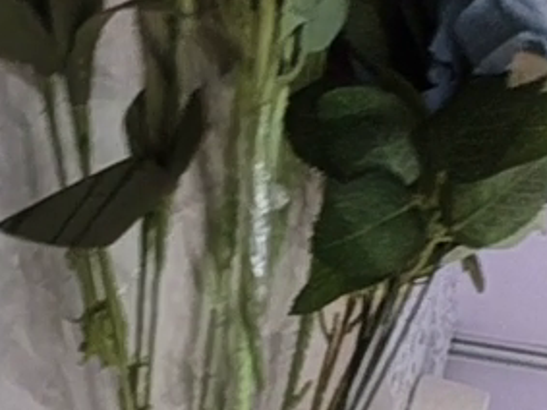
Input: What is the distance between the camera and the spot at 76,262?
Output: 5.8 inches
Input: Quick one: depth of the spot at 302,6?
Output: 7.4 inches
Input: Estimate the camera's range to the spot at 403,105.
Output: 8.8 inches
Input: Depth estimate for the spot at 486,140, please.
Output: 7.8 inches
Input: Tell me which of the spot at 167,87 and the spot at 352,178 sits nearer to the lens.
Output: the spot at 167,87
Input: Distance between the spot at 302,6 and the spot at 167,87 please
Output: 3.0 inches
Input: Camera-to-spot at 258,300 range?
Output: 8.4 inches
